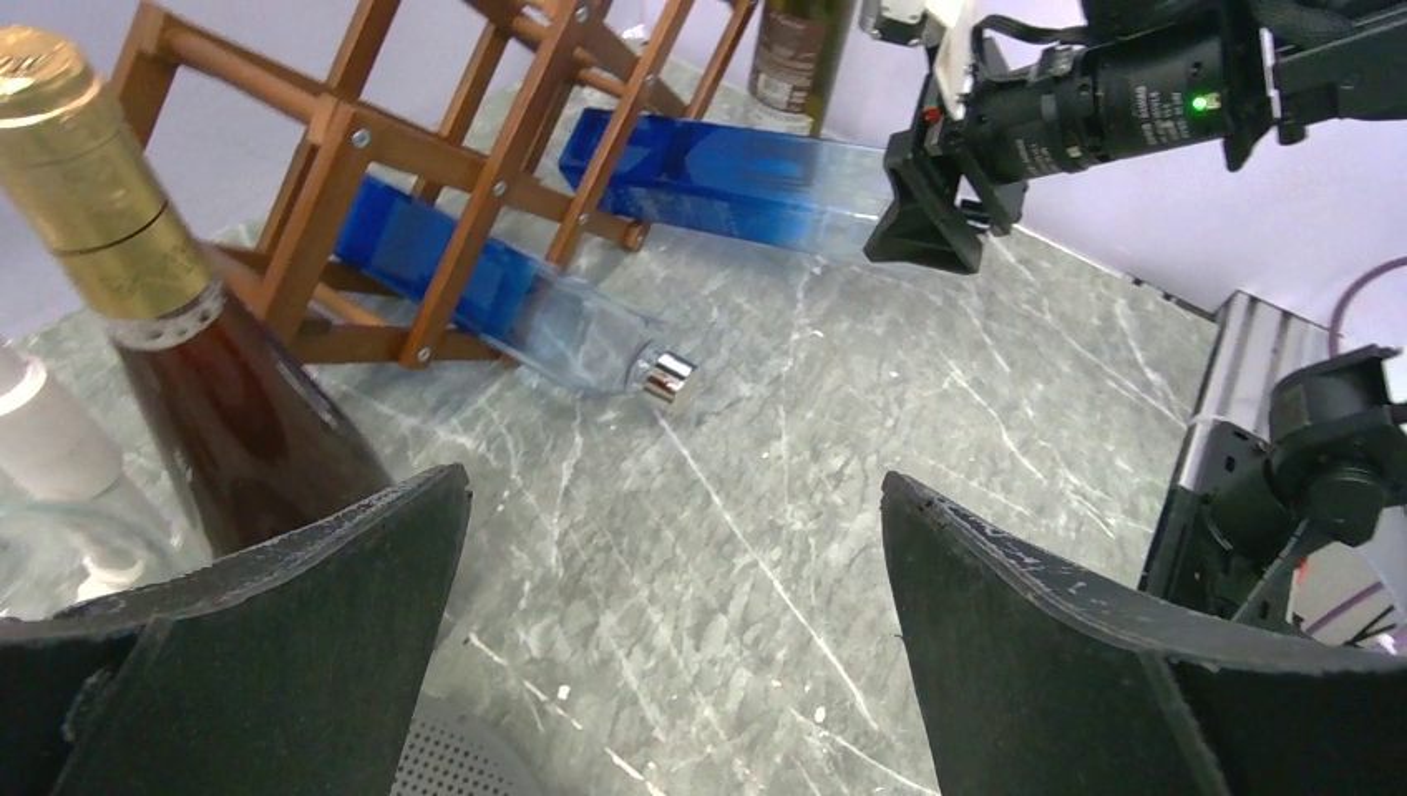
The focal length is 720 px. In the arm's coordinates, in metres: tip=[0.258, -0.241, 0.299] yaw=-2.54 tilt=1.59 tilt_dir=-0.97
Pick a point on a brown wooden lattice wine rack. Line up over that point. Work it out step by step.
Brown wooden lattice wine rack: pixel (337, 121)
Where the gripper would land: (632, 790)
Error right in the image ~ -0.143 m
Error up in the image ~ 0.193 m
Image right, in the arm's axes = (cos(yaw), sin(yaw)) = (cos(-2.54), sin(-2.54)) = (-0.824, -0.566)
Image up, in the arm's axes = (-sin(yaw), cos(yaw)) = (0.566, -0.824)
Move = error right * image right + error up * image up = -0.143 * (-0.824, -0.566) + 0.193 * (0.566, -0.824) = (0.227, -0.078) m
New position = tip + move = (0.258, -0.241) + (0.227, -0.078) = (0.485, -0.319) m
Distance to move = sqrt(0.227**2 + (-0.078)**2) = 0.240 m
Lined up before the move (within 0.02 m)? 0.240 >= 0.02, so no
